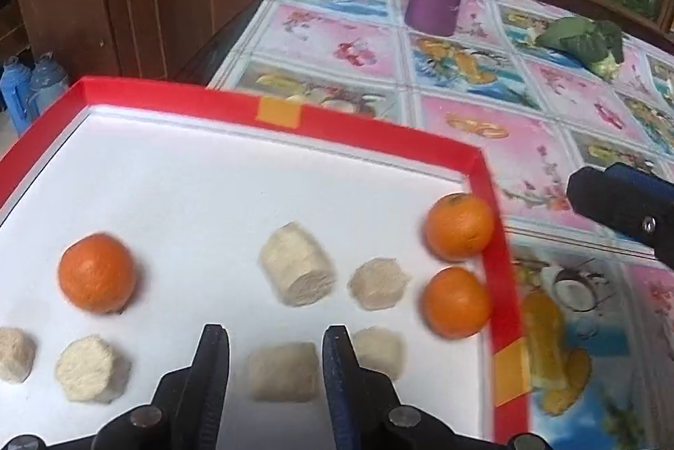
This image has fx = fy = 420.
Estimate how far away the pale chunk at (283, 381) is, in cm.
16.7
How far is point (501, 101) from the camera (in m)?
0.328
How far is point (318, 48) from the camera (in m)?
0.367
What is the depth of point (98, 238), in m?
0.157
